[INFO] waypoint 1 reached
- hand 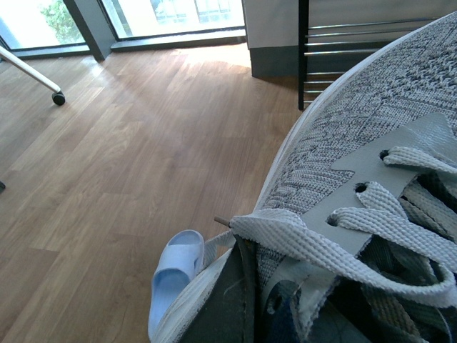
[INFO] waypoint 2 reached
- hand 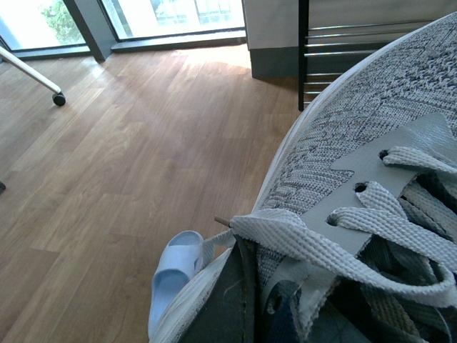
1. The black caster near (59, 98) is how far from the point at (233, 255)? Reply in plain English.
Estimated: 58.6 inches.
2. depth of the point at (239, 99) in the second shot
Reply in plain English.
Looks like 41.6 inches.
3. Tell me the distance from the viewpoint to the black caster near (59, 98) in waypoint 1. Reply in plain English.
51.4 inches or so.
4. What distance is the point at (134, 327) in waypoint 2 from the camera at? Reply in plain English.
Depth: 22.1 inches.
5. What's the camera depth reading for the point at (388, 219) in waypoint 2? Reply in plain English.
Looks like 2.8 inches.
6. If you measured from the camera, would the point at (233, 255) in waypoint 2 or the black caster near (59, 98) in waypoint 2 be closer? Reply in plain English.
Pretty sure it's the point at (233, 255) in waypoint 2.
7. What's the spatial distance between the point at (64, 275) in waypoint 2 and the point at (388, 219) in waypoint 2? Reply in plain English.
Close to 30.1 inches.
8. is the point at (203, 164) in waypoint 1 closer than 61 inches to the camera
yep
